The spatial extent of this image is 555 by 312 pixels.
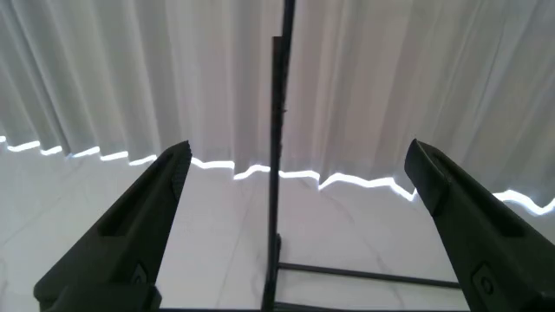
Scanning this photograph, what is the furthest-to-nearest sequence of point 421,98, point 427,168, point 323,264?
point 421,98 → point 323,264 → point 427,168

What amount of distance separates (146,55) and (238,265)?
3.035 ft

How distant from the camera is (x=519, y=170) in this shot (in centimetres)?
129.1

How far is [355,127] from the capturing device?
1262 millimetres

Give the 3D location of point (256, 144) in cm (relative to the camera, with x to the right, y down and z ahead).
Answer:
(-9.3, -6.7, 136.4)

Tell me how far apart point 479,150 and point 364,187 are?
0.538 m

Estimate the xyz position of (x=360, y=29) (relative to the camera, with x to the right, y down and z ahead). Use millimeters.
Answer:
(320, -488, 1054)

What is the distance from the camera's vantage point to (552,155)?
1.223 metres

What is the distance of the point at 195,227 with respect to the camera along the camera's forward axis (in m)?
1.105

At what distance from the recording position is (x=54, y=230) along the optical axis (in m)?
1.050

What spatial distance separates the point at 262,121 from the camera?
130.1 cm

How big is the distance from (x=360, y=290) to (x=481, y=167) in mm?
888

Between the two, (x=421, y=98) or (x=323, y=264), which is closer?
(x=323, y=264)

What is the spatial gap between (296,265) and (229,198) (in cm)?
43.7

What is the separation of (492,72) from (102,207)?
1.630 metres

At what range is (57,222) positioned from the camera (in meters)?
1.085

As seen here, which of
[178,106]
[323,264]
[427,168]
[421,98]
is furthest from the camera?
[178,106]

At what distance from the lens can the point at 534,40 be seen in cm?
101.4

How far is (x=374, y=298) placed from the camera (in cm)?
88.9

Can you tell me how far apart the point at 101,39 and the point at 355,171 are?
49.68 inches

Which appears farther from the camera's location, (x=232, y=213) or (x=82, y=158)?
(x=82, y=158)

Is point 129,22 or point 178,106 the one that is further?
point 178,106

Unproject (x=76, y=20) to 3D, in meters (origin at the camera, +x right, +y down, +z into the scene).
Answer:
(-0.805, -0.560, 1.128)
